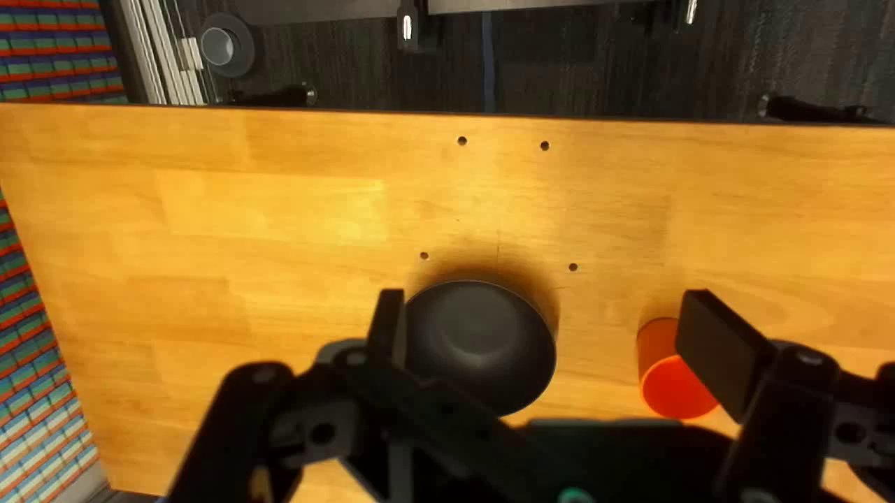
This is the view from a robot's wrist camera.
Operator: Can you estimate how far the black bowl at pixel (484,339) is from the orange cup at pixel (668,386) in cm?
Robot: About 20.0 cm
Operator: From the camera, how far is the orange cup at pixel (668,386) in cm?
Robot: About 52.7 cm
